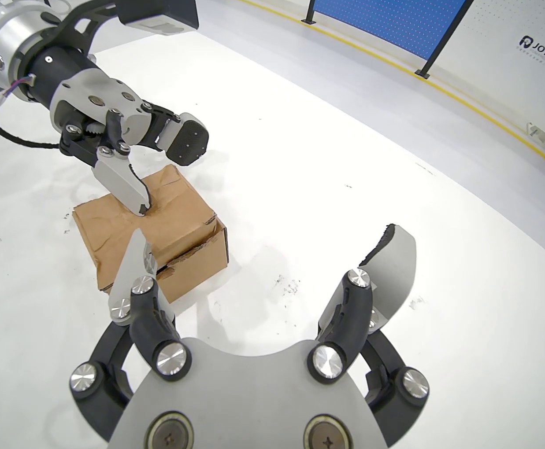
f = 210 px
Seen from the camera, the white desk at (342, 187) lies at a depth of 12 inches.
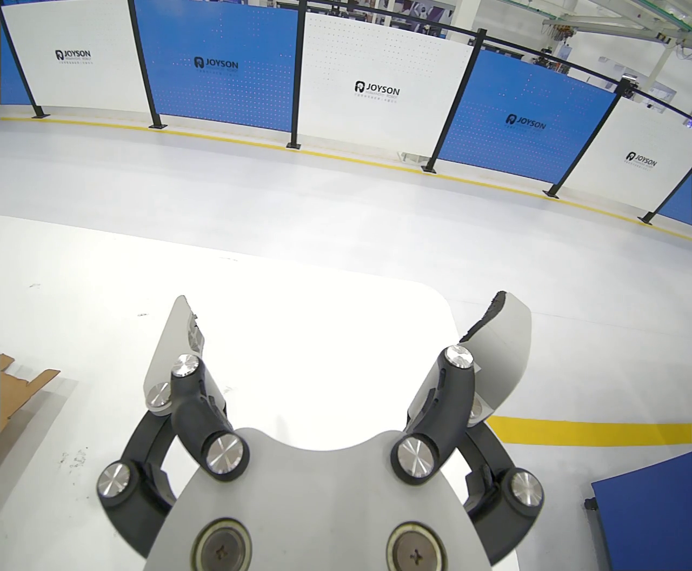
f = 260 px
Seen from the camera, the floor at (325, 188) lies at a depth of 78 inches.
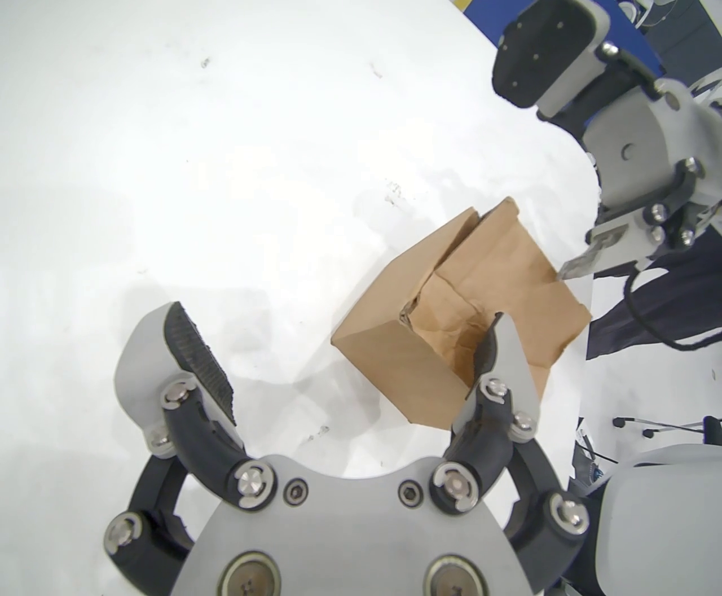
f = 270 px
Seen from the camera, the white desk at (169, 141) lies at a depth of 6 inches.
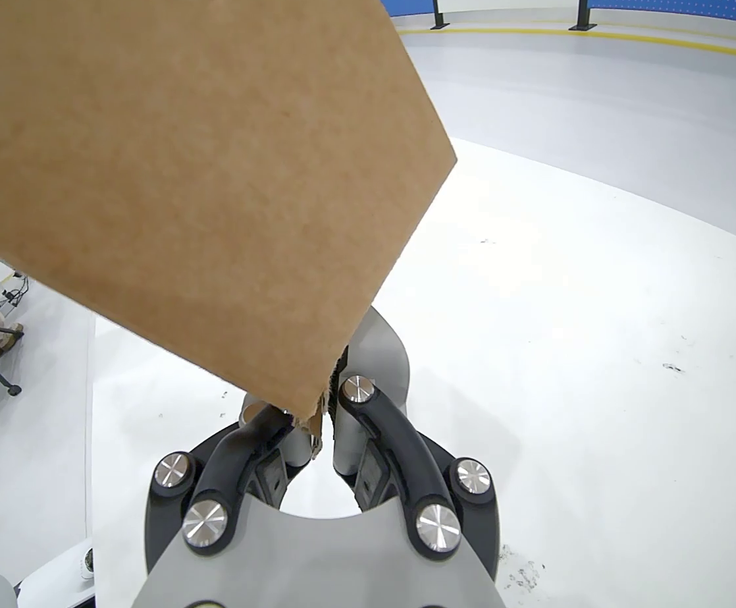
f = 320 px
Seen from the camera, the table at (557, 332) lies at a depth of 10 inches.
